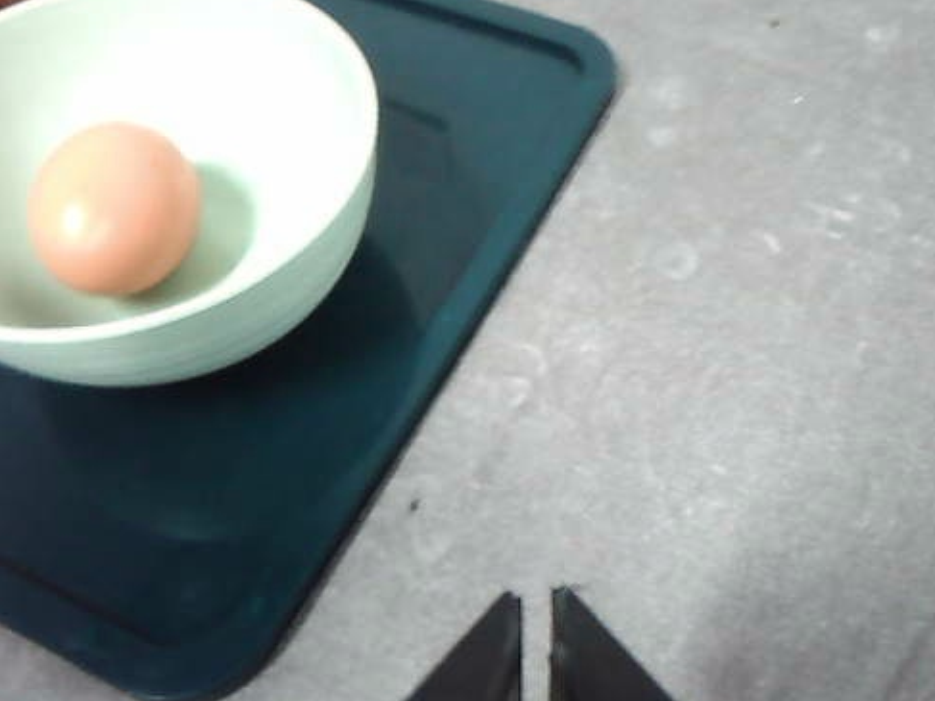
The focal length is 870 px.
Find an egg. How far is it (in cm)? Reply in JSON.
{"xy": [116, 196], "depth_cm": 23.2}
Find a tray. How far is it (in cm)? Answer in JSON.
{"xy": [148, 529], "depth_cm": 23.3}
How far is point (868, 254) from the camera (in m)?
0.284
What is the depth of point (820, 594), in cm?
22.7
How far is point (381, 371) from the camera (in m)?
0.257
